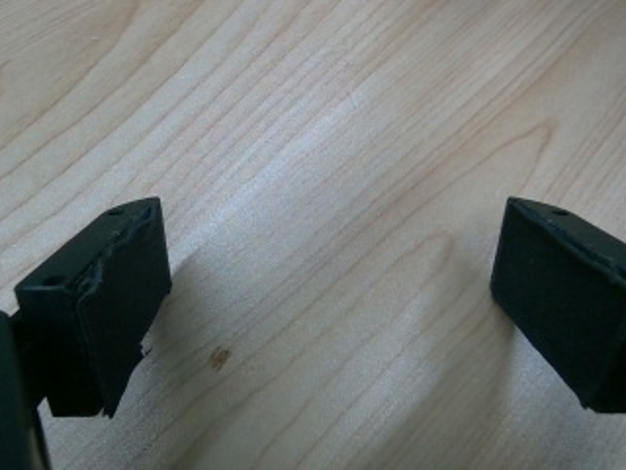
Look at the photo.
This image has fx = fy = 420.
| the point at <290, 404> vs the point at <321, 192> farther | the point at <321, 192> |
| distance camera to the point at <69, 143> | 115 millimeters |
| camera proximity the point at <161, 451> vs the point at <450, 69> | the point at <161, 451> |
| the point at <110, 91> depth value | 123 millimeters |
